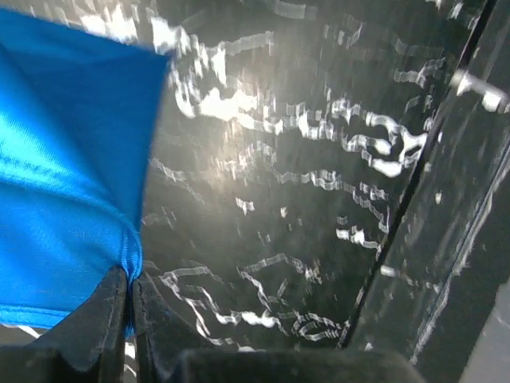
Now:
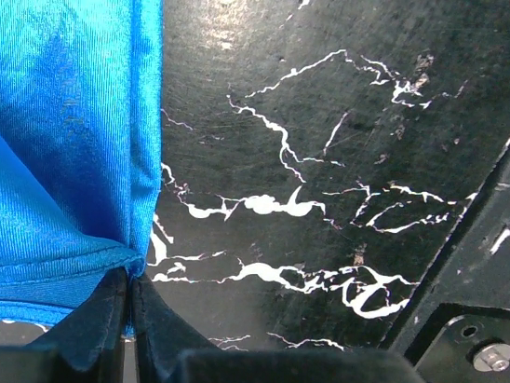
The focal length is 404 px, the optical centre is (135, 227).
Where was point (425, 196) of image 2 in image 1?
[326, 322]
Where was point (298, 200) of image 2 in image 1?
[266, 318]
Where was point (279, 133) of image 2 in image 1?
[258, 286]
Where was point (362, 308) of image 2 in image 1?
hidden
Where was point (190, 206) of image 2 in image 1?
[217, 316]
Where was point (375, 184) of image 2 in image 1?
[302, 314]
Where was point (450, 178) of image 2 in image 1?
[336, 314]
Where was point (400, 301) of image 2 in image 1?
hidden
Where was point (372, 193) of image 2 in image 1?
[301, 318]
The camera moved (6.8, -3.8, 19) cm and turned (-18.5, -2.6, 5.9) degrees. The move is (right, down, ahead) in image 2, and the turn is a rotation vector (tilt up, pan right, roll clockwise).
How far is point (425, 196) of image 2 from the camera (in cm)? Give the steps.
In image 1: (326, 322)
Lens distortion: too large to triangulate
Estimated depth ≈ 16.9 cm
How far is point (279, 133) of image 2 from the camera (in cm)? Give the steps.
In image 1: (258, 286)
Lens distortion: small
Without the rotation = (258, 286) rotated by (18.5, 2.6, -5.9) degrees = (279, 140)
Disparity in y = 140 - 133 = 7 px, too small to triangulate
Estimated depth ≈ 15.2 cm
